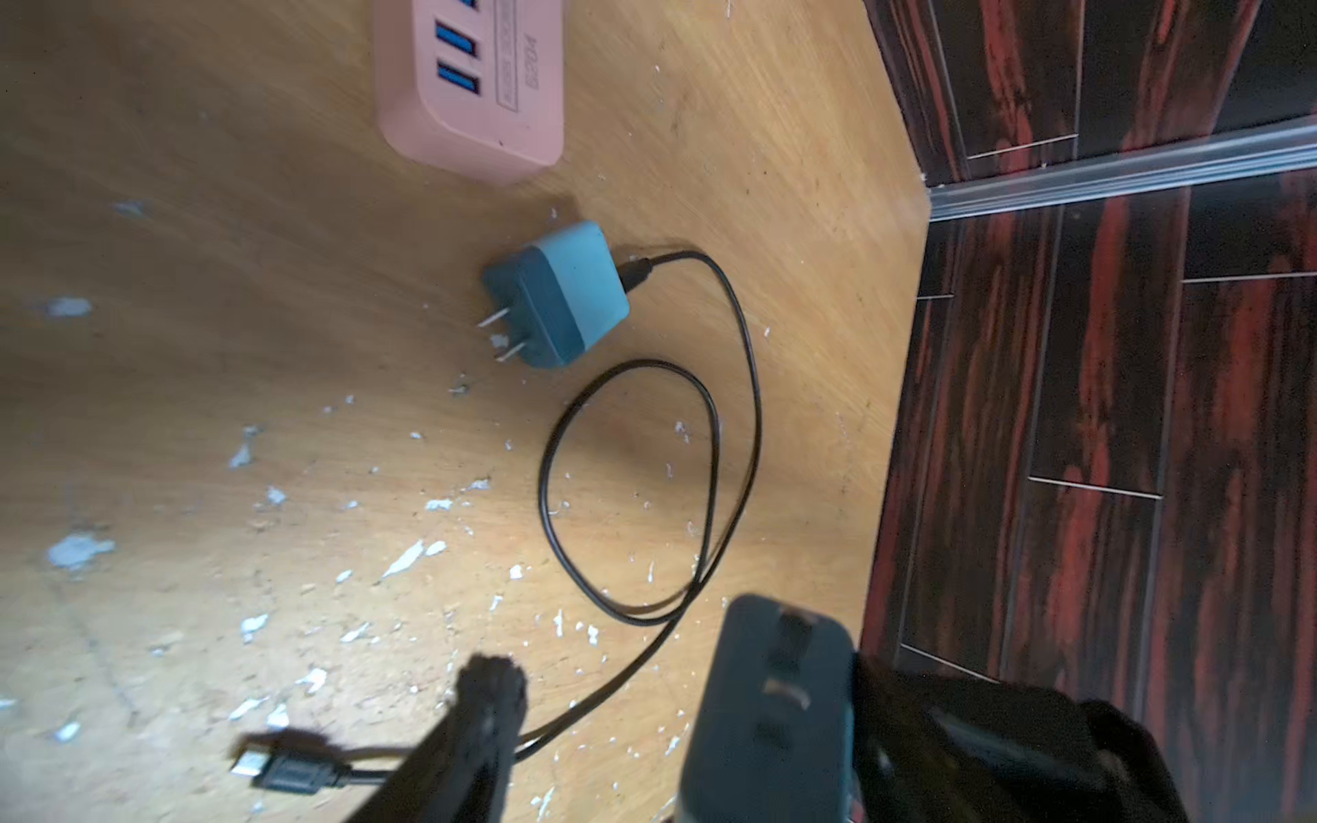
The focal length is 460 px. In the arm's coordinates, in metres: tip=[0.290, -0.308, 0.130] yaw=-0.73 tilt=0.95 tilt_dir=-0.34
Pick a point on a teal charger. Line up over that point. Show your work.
Teal charger: at (555, 287)
Going straight down, the gripper lands at: (674, 678)
Error right in the picture ≈ 0.041 m, after correcting for the viewing angle (in raw pixels, the point is left of the landing spot)
Error up in the picture ≈ 0.083 m
Picture right, in the arm's axes = (cos(yaw), sin(yaw)) = (cos(-0.73), sin(-0.73)) = (0.745, -0.667)
Picture up, in the arm's axes = (-sin(yaw), cos(yaw)) = (0.667, 0.745)
Move = error right × picture right + error up × picture up = 0.041 × (0.745, -0.667) + 0.083 × (0.667, 0.745) = (0.086, 0.034) m
Goal = tip + move = (0.290, -0.308) + (0.086, 0.034) = (0.376, -0.274) m
Length of the move = √(0.086² + 0.034²) = 0.092 m
Lined up before the move (within 0.02 m)? 0.092 ≥ 0.02, so no
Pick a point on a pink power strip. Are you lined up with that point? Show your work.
Pink power strip: at (468, 58)
Going straight down, the gripper lands at: (674, 678)
Error right in the picture ≈ 0.011 m, after correcting for the viewing angle (in raw pixels, the point is left of the landing spot)
Error up in the picture ≈ 0.140 m
Picture right, in the arm's axes = (cos(yaw), sin(yaw)) = (cos(-0.73), sin(-0.73)) = (0.745, -0.667)
Picture up, in the arm's axes = (-sin(yaw), cos(yaw)) = (0.667, 0.745)
Move = error right × picture right + error up × picture up = 0.011 × (0.745, -0.667) + 0.140 × (0.667, 0.745) = (0.102, 0.097) m
Goal = tip + move = (0.290, -0.308) + (0.102, 0.097) = (0.392, -0.211) m
Length of the move = √(0.102² + 0.097²) = 0.141 m
Lined up (within 0.02 m)? 0.141 ≥ 0.02, so no
